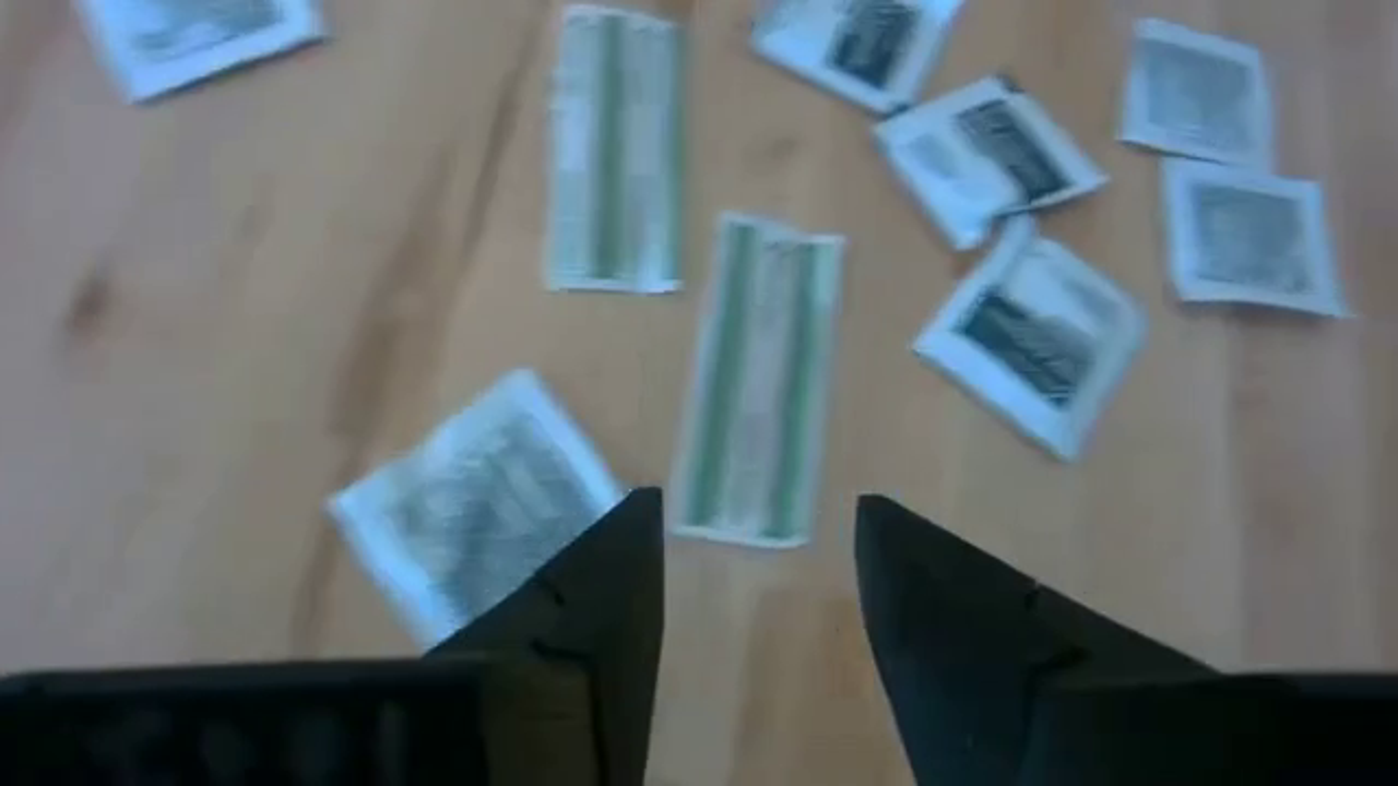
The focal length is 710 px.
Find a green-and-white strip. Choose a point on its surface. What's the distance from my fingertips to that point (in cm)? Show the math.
Where the fingertips would meet: at (770, 522), depth ≈ 11.0 cm
Green-and-white strip: at (761, 376), depth ≈ 18.8 cm
Ahead = object depth − fingertip depth = 18.8 − 11.0 = 7.8 cm
Right of the fingertips ≈ 0.5 cm
Down from the fingertips ≈ -2.5 cm
Total distance = √(ahead² + right² + down²) = √(7.8² + 0.5² + (-2.5)²) = 8.2 cm
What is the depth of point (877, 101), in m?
0.215
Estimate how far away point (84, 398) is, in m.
0.163
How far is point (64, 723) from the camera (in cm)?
3.6
